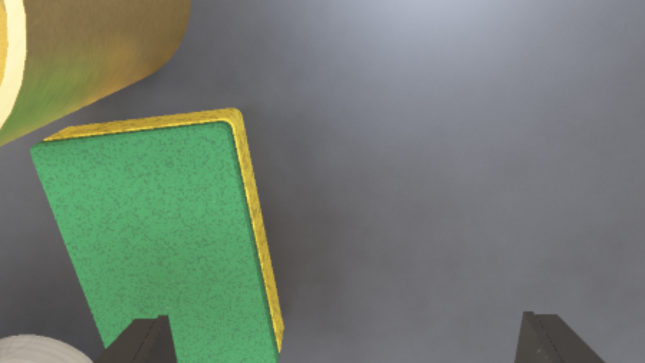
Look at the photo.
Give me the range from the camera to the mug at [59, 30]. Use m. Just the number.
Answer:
0.094
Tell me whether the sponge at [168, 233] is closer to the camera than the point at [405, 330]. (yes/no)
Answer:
Yes.
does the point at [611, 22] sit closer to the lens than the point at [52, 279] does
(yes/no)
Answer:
Yes.
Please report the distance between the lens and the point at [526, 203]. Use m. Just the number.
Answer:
0.205
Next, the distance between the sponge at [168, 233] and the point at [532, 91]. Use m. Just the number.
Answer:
0.154
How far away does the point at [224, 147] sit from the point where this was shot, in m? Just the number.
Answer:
0.171
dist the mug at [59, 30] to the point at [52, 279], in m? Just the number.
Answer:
0.168
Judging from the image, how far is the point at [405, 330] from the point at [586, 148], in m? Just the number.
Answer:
0.119
